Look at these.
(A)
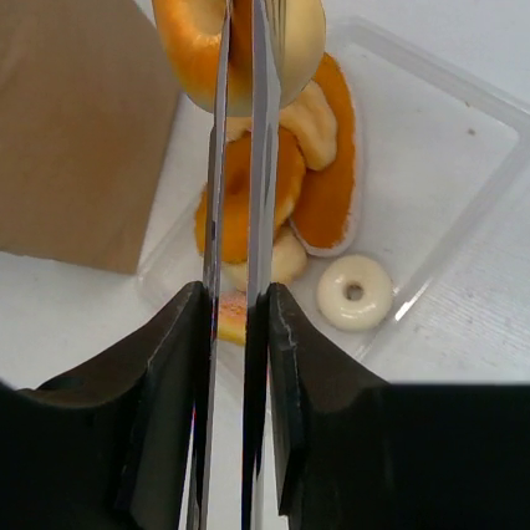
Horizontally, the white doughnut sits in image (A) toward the right.
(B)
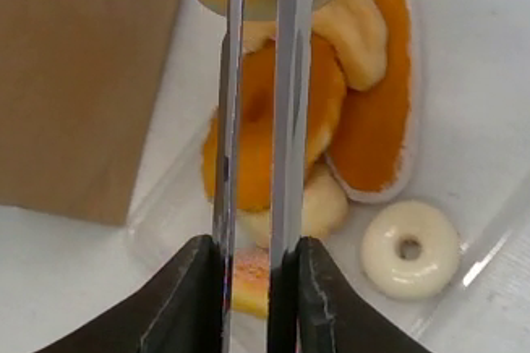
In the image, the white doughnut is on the right.
